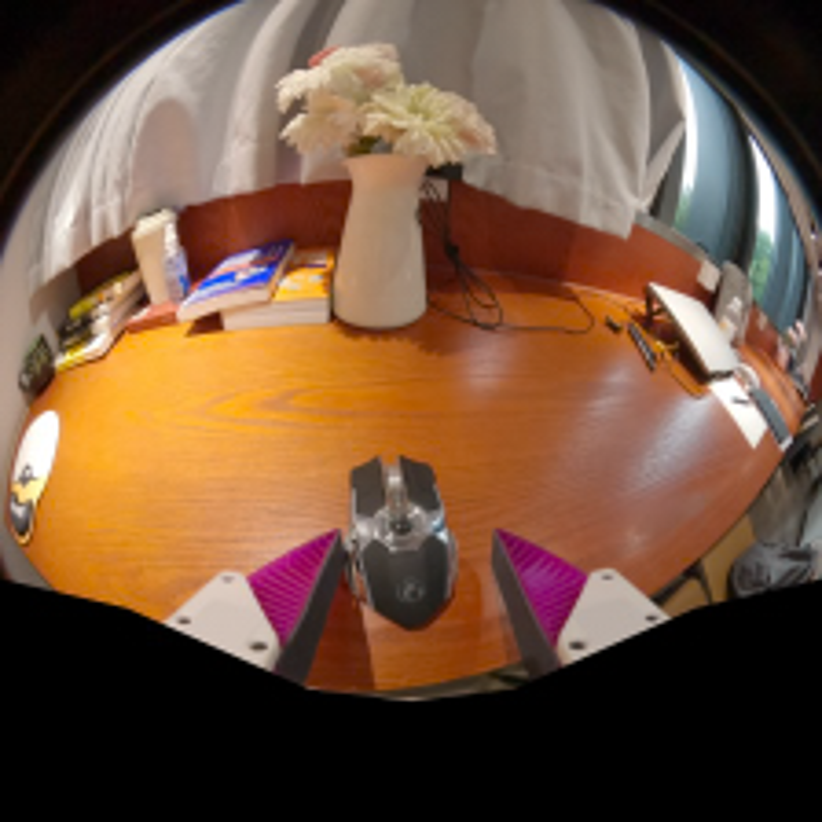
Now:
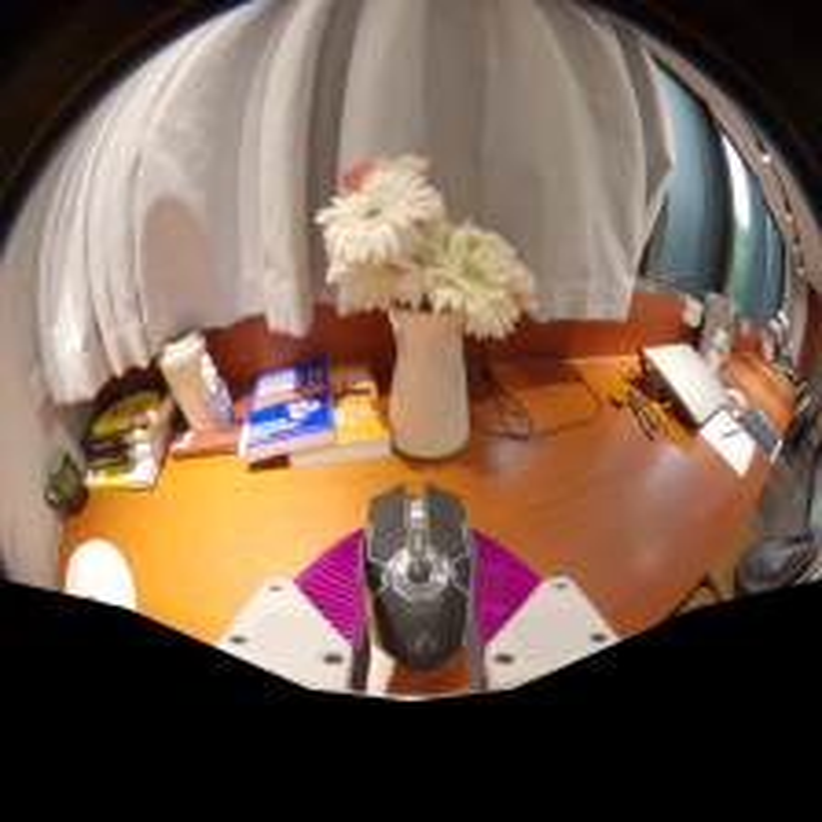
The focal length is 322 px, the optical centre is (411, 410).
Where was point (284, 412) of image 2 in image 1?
[231, 277]
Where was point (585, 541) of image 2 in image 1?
[551, 447]
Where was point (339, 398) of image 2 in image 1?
[292, 269]
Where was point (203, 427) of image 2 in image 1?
[161, 300]
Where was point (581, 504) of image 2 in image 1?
[552, 405]
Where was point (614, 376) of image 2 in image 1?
[615, 307]
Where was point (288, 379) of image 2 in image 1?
[249, 256]
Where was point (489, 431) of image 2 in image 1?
[451, 315]
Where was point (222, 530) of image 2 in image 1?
[141, 385]
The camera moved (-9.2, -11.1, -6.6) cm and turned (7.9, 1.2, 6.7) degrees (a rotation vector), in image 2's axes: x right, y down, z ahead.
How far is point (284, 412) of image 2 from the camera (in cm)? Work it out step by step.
Same point in image 1: (231, 277)
Lens distortion: too large to triangulate
Depth by eye ≈ 46.4 cm
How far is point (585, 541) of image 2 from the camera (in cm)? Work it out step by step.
Same point in image 1: (551, 447)
Lens distortion: too large to triangulate
Depth by eye ≈ 34.6 cm
